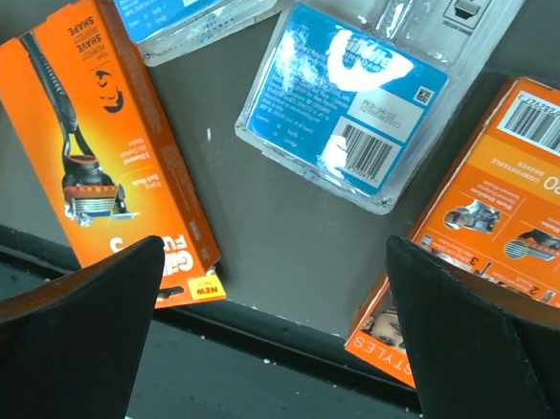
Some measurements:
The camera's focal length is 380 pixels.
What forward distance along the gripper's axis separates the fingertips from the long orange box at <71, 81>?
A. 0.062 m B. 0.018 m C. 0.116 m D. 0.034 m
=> C
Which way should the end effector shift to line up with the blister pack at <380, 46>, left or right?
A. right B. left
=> A
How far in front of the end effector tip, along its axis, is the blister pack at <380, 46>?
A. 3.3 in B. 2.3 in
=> A
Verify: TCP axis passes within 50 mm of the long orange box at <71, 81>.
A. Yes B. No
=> B
